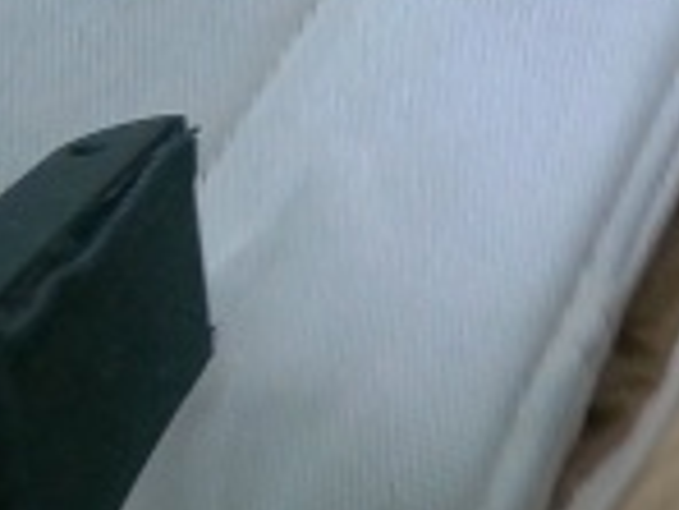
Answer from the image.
Operator: Which object, the spot at x=213, y=2 or the spot at x=373, y=489, has more distance to the camera? Answer in JSON.
Robot: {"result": "spot at x=213, y=2"}
Operator: Could you work out the distance between the spot at x=213, y=2 and the spot at x=649, y=241 in inches? Answer in JSON.
Robot: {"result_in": 3.1}
Operator: Judging from the image, how far is the spot at x=373, y=489 from the spot at x=653, y=204 in inches? Answer in JSON.
Robot: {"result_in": 2.3}
Operator: What is the depth value of the spot at x=649, y=241 in inches? Answer in JSON.
Robot: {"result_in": 5.7}
Operator: What distance is there between the spot at x=442, y=52 and the spot at x=662, y=259 in inches? Answer in JSON.
Robot: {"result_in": 1.9}
Operator: From where this photo was taken, how far away is the spot at x=653, y=204 in inches? Answer in JSON.
Robot: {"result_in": 5.7}
Operator: How far away does the spot at x=662, y=259 sit from the point where this was shot in inches? Answer in JSON.
Robot: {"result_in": 5.6}
Operator: What's the distance from my viewpoint to the spot at x=268, y=333 in inches? Answer in JSON.
Robot: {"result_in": 5.5}
